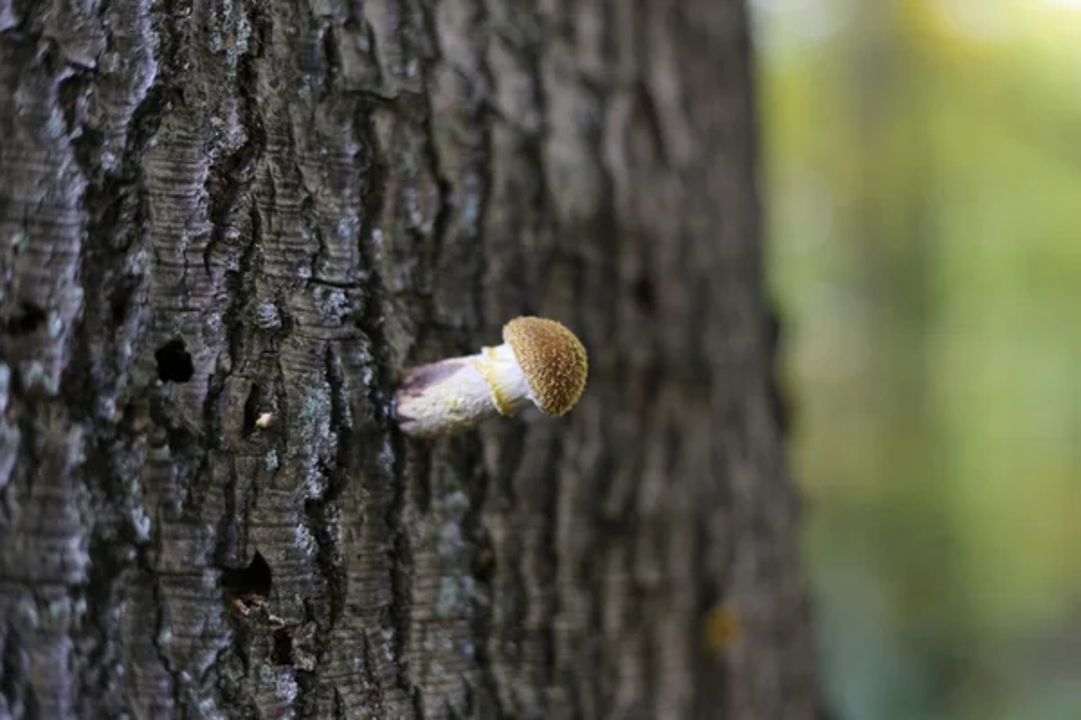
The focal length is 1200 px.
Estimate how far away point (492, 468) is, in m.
0.313
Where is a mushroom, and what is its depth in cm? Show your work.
Pixel: (496, 380)
Opposite edges: (395, 413), (584, 351)
Span in pixels = √((584 - 395)² + (413 - 351)²) = 199 px
Physical span ≈ 4.7 cm
Distance from the camera = focal length × physical span / span in pixels = 1200 × 4.7 / 199 = 28.3 cm
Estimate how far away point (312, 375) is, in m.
0.279
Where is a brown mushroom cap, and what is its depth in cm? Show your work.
Pixel: (548, 362)
Opposite edges: (523, 317), (573, 405)
Span in pixels = √((573 - 523)² + (405 - 317)²) = 101 px
Physical span ≈ 2.3 cm
Distance from the camera = focal length × physical span / span in pixels = 1200 × 2.3 / 101 = 27.3 cm
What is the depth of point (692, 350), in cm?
37.6
